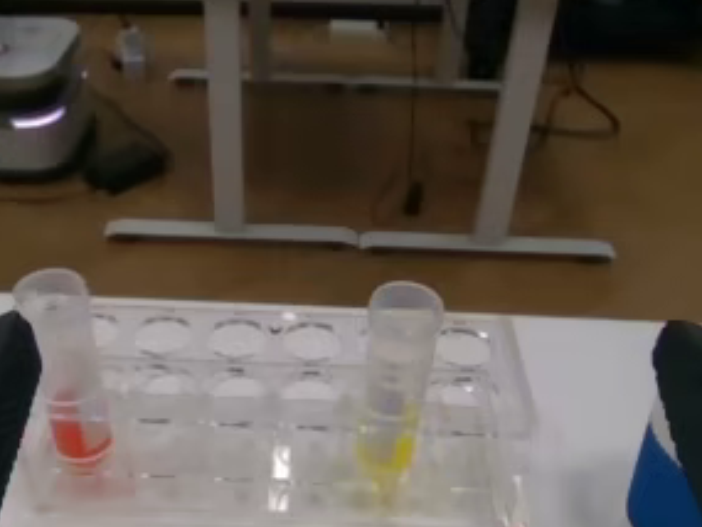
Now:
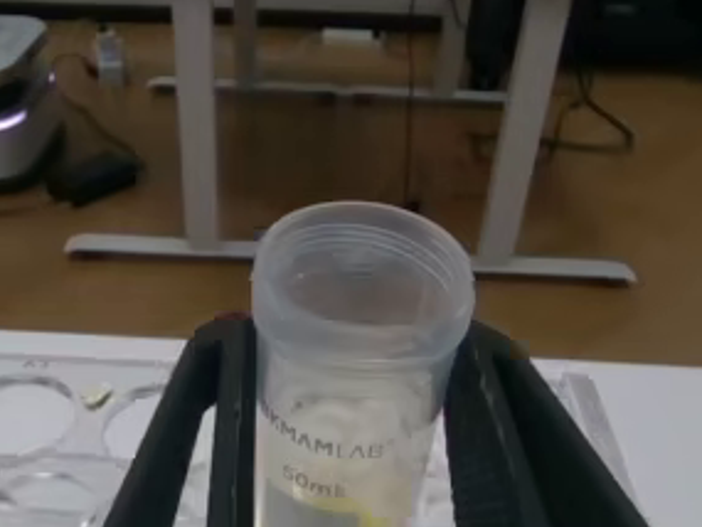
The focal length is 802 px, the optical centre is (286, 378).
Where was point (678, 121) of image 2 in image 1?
[662, 108]
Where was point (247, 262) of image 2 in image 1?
[267, 245]
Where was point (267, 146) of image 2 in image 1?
[282, 135]
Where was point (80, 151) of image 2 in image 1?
[111, 141]
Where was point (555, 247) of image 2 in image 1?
[545, 227]
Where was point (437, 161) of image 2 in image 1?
[438, 148]
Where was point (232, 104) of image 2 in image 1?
[249, 96]
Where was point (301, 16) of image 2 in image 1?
[313, 7]
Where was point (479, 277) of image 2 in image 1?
[471, 258]
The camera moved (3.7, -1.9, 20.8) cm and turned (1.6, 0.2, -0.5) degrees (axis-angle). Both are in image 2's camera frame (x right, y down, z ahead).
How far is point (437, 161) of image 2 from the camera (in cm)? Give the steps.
In image 1: (438, 148)
Lens distortion: small
Without the rotation = (438, 148) rotated by (-1.6, -0.2, 0.5) degrees = (436, 174)
Shift in y = 174 − 161 = 13 px
Pixels from centre = 174 − 378 = -204 px
Depth = (focal length × move down − pixels from centre × move ahead) ÷ shift = (802 × (-1.9) − (-204) × 20.8) ÷ 13 = (-1523.8 − (-4243.2)) ÷ 13 = 2719.4 ÷ 13 = 209.2 cm
